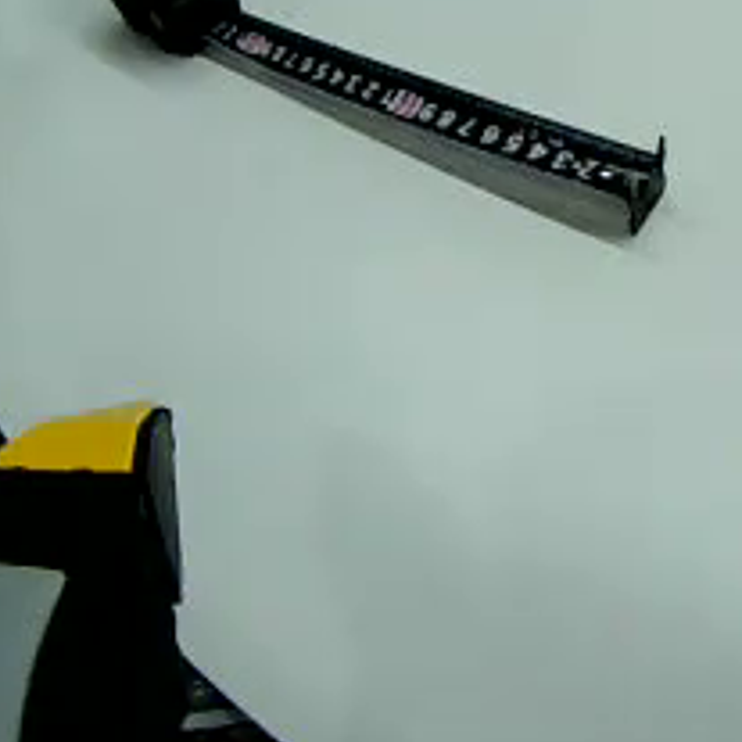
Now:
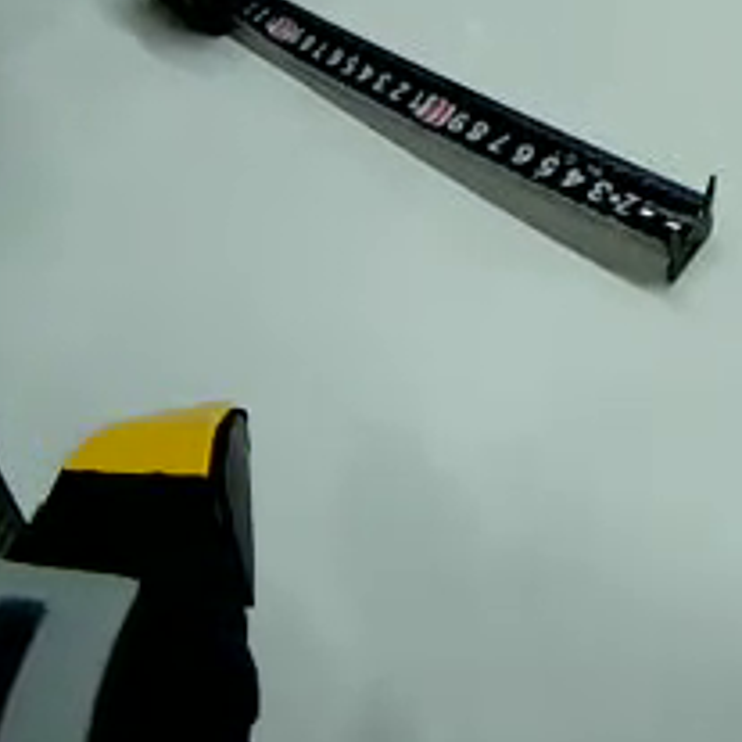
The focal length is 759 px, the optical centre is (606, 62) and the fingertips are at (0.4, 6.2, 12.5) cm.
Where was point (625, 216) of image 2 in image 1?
[587, 179]
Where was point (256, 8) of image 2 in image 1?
[225, 27]
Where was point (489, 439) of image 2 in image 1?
[460, 417]
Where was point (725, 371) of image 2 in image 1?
[688, 308]
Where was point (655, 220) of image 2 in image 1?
[614, 180]
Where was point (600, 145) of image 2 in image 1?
[559, 119]
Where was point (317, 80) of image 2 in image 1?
[289, 87]
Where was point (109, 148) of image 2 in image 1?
[96, 167]
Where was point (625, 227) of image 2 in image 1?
[588, 188]
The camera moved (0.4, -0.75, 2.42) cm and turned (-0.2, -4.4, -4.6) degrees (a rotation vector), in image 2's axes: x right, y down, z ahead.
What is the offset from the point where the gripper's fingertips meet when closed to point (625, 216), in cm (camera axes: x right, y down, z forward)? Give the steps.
Same point in image 1: (587, 179)
Lens distortion: small
With the camera's turn undone = (587, 179) rotated by (0.2, 4.4, 4.6) degrees = (636, 177)
Parallax in y = 177 − 216 = -39 px
Pixels from centre = 177 − 62 = 115 px
Depth = (focal length × move down − pixels from centre × move ahead) / parallax = (759 × (-0.75) − 115 × 2.42) / (-39) = (-569.25 − 278.3) / (-39) = -847.55 / (-39) = 21.7 cm
Right of the camera = (x − centre x) × depth / focal length = (625 − 606) × 21.7 / 759 = 0.5 cm
Down from the camera = (y − centre y) × depth / focal length = (216 − 62) × 21.7 / 759 = 4.4 cm
Offset = (right, down, depth) − fingertips = (0.5, 4.4, 21.7) − (0.4, 6.2, 12.5) = (0.1, -1.8, 9.2) cm
Between the fingers? no
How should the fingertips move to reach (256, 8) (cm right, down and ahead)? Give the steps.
Same point in image 1: (225, 27)
Lens distortion: too large to triangulate
Depth by eye ≈ 32.0 cm
Right of the camera ≈ -16.0 cm
Down from the camera ≈ -2.5 cm
Offset = (right, down, depth) − fingertips = (-16.0, -2.5, 32.0) − (0.4, 6.2, 12.5) = (-16.4, -8.7, 19.5) cm
Between the fingers? no
